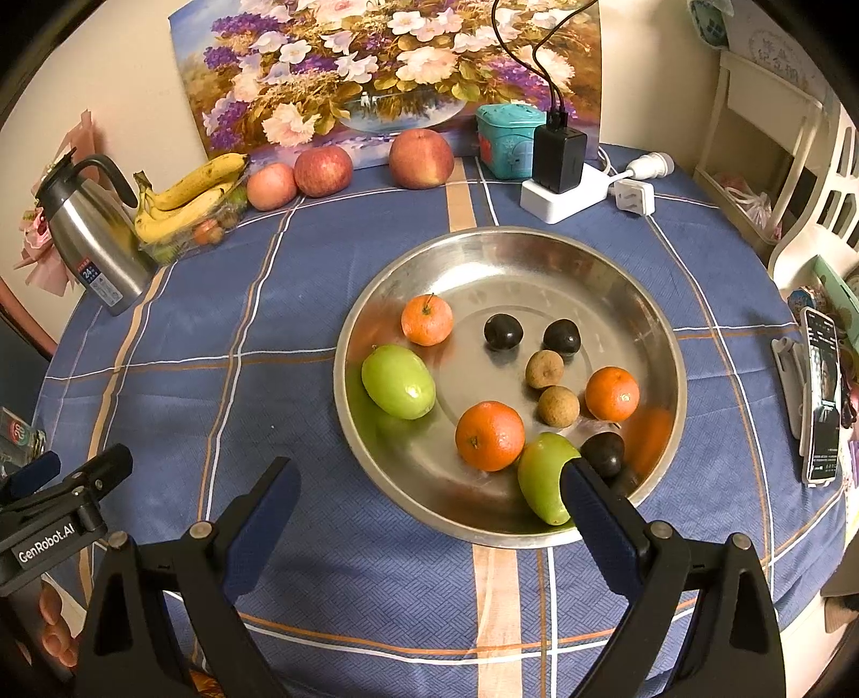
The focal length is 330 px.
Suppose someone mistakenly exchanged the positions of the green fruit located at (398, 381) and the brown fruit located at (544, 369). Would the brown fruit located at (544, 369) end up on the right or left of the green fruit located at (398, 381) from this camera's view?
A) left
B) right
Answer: A
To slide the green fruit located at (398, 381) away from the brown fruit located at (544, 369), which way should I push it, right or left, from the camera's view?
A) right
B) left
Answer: B
